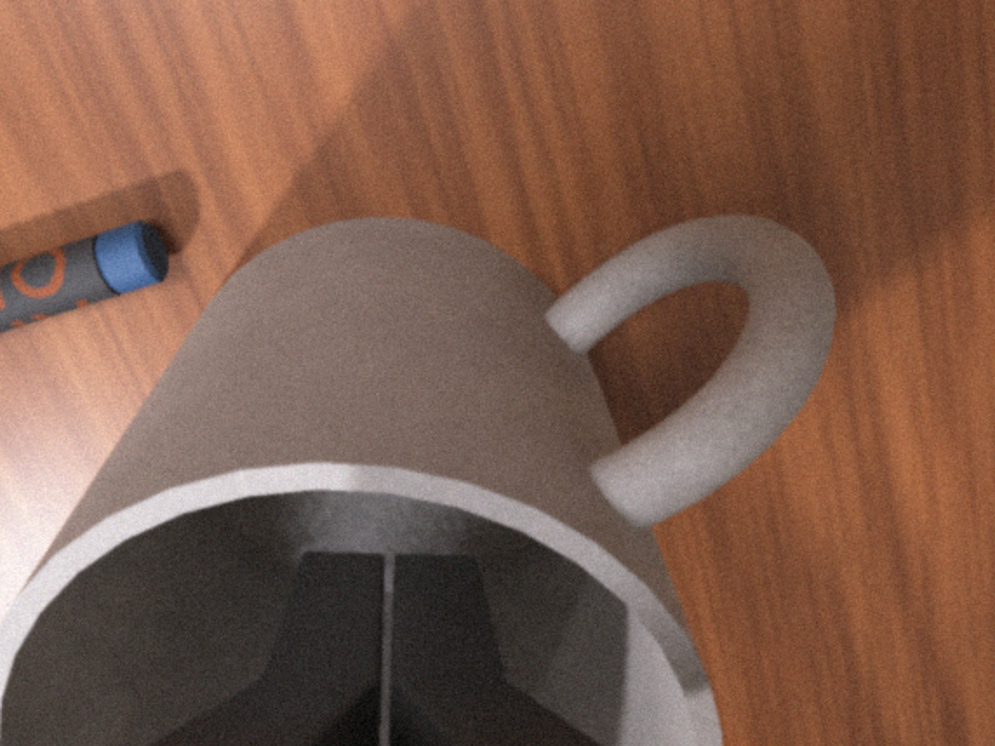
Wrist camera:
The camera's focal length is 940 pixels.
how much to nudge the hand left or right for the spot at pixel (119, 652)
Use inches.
left by 1.7 inches

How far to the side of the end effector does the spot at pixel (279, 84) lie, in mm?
left by 20 millimetres

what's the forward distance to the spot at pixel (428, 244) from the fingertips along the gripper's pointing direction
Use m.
around 0.066 metres

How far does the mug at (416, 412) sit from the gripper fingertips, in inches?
around 1.2 inches

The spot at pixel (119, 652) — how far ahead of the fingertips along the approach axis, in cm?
around 2.2 centimetres

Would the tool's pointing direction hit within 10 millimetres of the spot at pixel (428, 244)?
no

